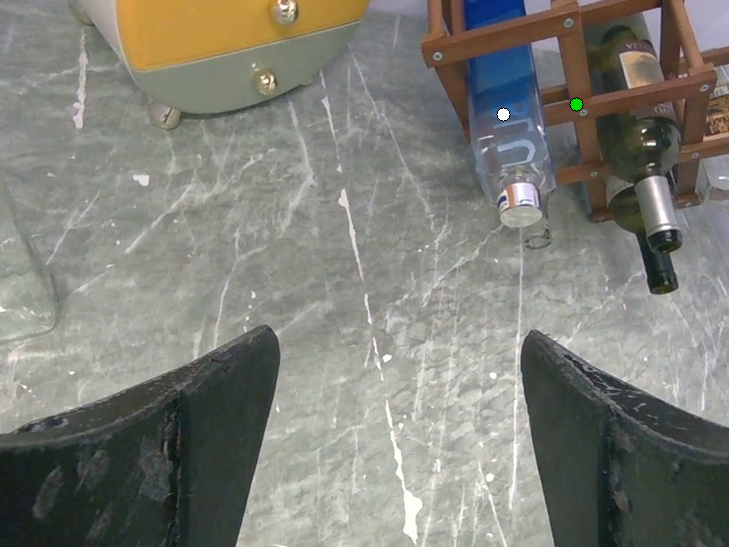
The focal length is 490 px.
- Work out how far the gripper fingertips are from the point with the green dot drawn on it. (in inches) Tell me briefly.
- Around 15.2 in, I'd say.
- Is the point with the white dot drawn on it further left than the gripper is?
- no
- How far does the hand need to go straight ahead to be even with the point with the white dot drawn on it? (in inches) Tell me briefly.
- Something like 10.7 in.
